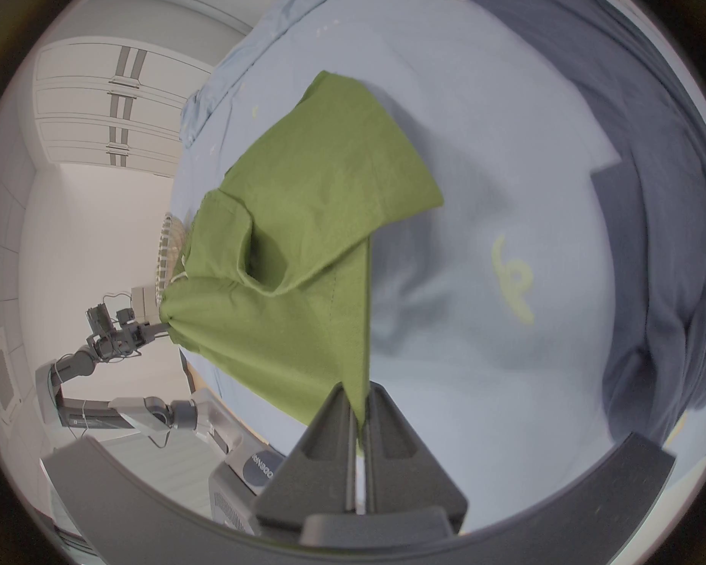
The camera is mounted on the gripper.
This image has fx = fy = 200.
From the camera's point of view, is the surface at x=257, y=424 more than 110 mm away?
yes

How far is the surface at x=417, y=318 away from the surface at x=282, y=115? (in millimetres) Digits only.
306

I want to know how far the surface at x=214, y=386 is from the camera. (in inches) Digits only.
14.2

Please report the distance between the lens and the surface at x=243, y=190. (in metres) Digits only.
0.207

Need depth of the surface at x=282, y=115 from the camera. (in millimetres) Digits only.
216

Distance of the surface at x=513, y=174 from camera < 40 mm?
no

